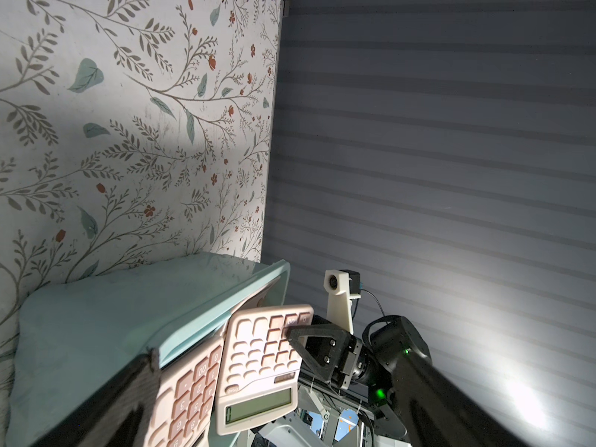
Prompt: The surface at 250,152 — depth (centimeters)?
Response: 48.0 cm

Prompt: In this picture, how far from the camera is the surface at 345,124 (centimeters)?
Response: 58.3 cm

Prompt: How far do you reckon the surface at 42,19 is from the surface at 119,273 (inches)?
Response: 7.9 in

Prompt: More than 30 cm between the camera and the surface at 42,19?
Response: no

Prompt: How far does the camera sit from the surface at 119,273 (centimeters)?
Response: 24.3 cm

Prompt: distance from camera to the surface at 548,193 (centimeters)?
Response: 52.1 cm

